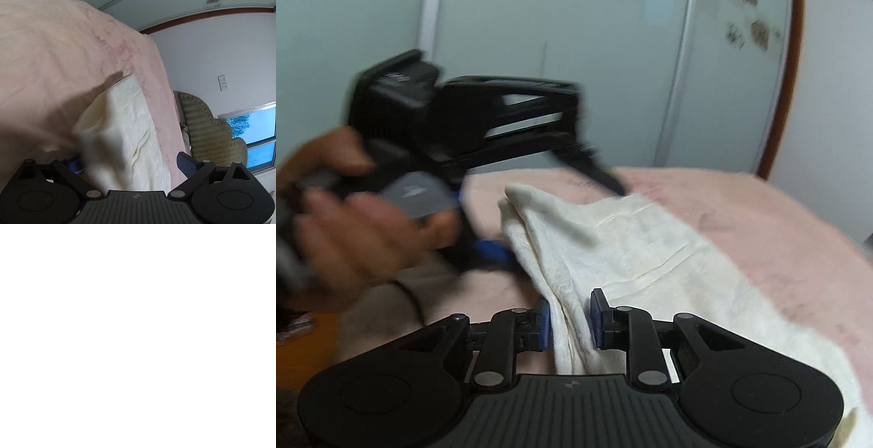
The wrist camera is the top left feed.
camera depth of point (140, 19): 108 cm
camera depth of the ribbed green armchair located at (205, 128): 159 cm
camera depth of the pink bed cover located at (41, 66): 11 cm
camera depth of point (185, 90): 156 cm
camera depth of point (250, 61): 122 cm
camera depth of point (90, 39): 19 cm
